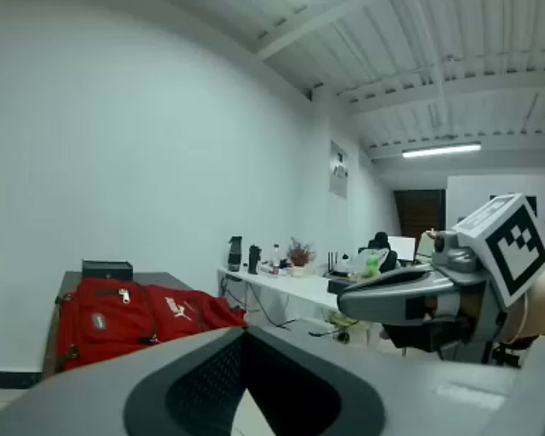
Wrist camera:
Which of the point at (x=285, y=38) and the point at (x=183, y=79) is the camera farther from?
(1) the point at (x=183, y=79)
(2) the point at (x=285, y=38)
(2) the point at (x=285, y=38)
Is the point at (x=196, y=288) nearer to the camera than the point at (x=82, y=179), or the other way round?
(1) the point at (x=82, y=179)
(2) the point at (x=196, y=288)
(1) the point at (x=82, y=179)
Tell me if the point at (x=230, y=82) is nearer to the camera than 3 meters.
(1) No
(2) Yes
(2) Yes
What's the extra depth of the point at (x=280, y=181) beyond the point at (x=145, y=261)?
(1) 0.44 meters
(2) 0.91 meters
(2) 0.91 meters
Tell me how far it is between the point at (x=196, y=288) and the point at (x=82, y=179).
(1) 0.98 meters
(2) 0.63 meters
(1) 0.98 meters
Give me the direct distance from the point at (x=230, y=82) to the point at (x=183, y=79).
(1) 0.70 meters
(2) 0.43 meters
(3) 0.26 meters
(2) 0.43 meters
